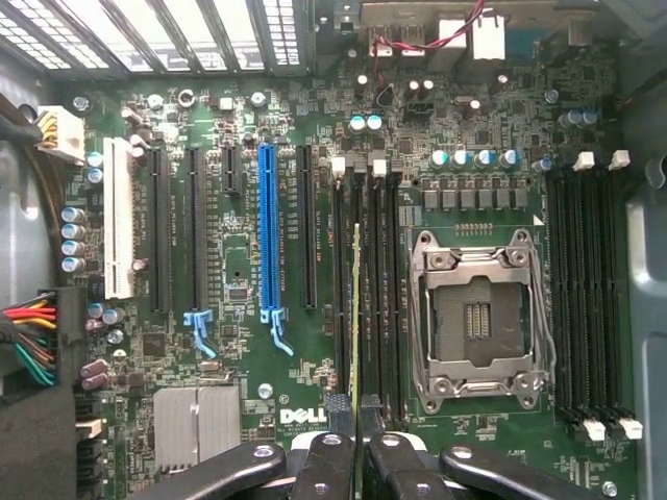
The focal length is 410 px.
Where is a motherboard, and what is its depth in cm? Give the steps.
Position in the image: (223, 192)
Endpoints: (78, 284), (626, 271)
Span in pixels = √((626 - 78)² + (284 - 271)²) = 548 px
Actual span ≈ 31.4 cm
Depth = focal length × actual span / span in pixels = 410 × 31.4 / 548 = 23.5 cm
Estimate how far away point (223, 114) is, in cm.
23.4
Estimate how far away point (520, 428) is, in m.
0.234
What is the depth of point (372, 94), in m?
0.235
